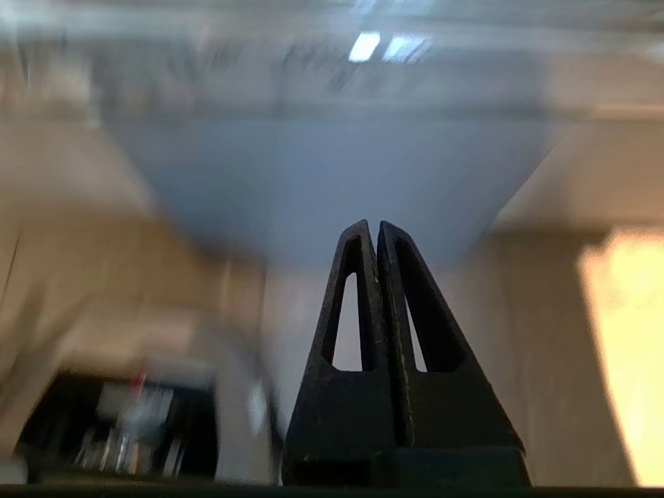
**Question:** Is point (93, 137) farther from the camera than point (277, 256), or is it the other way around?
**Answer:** It would be point (277, 256).

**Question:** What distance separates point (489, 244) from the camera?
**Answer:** Somewhere near 115.5 centimeters.

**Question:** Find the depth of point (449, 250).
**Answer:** About 110.9 centimeters from the camera.

